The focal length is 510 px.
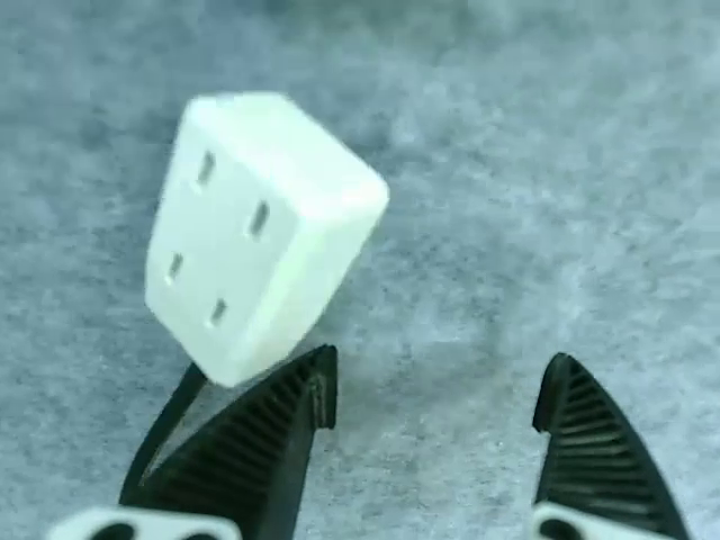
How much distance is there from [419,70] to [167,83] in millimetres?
44

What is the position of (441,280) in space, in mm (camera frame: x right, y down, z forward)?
(15, 2, 115)

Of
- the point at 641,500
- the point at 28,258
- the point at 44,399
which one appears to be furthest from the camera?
the point at 44,399

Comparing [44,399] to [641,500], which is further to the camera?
[44,399]

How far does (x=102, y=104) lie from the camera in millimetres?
90

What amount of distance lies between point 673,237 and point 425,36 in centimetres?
6.9

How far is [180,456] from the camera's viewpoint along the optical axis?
86mm

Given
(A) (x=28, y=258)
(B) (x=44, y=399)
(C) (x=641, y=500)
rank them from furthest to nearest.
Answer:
(B) (x=44, y=399) → (A) (x=28, y=258) → (C) (x=641, y=500)

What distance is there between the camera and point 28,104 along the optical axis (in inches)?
3.52

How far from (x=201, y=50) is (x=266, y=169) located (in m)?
0.026

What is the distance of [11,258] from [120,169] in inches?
1.38

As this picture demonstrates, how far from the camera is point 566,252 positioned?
0.111m

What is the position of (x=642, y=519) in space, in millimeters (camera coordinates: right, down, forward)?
(41, 38, 78)

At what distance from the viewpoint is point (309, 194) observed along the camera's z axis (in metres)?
0.077

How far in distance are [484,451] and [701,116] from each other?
0.104 m

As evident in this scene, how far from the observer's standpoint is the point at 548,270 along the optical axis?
114 mm

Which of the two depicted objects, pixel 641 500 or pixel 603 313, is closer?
pixel 641 500

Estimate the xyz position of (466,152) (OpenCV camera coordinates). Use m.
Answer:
(0.017, -0.023, 0.097)

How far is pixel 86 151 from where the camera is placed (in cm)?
9.5

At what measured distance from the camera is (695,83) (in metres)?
0.091

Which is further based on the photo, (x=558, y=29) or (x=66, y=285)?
(x=66, y=285)

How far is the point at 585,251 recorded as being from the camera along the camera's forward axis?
11.1 centimetres

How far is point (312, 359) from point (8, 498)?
0.129m
